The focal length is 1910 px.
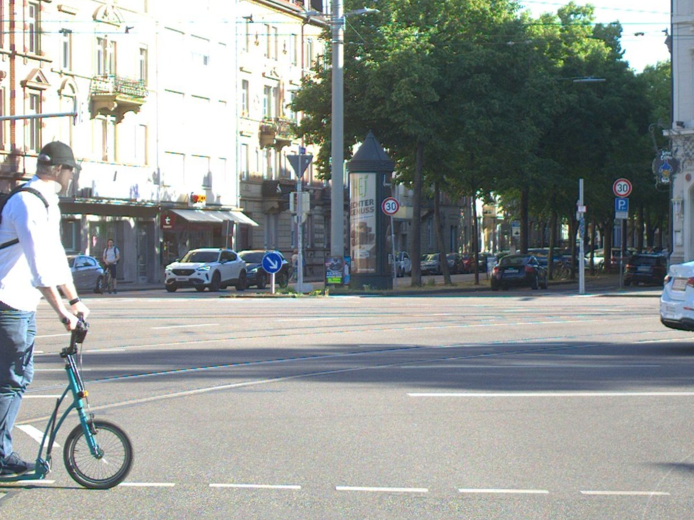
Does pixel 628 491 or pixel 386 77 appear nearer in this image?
pixel 628 491

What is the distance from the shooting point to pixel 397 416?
596 inches

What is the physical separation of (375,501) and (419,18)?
191 ft

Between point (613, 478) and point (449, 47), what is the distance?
189 feet

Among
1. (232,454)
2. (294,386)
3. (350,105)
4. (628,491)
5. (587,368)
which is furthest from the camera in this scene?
(350,105)

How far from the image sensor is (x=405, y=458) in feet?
40.6

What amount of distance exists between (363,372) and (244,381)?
1712 millimetres

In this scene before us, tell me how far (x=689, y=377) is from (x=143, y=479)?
9270 mm

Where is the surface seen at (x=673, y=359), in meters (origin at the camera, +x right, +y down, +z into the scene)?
(3.69, 1.12, 21.56)

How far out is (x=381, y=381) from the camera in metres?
18.4

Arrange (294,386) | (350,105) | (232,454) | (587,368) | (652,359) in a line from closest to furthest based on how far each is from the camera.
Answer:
(232,454) → (294,386) → (587,368) → (652,359) → (350,105)

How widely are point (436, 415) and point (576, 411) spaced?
1.25 meters

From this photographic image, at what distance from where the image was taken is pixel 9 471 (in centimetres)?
1060

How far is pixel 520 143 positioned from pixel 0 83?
64.2 feet

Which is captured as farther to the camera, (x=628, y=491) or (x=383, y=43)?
(x=383, y=43)

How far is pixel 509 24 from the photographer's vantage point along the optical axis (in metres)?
69.8

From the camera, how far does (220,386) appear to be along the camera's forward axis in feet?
57.3

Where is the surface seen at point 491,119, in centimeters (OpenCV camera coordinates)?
(518, -501, 6839)

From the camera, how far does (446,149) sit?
73702 millimetres

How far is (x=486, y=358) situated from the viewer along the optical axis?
21569 mm

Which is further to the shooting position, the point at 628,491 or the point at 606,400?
the point at 606,400

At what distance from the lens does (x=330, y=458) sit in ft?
40.5

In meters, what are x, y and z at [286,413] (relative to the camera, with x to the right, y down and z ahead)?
(-0.49, 1.22, 15.25)
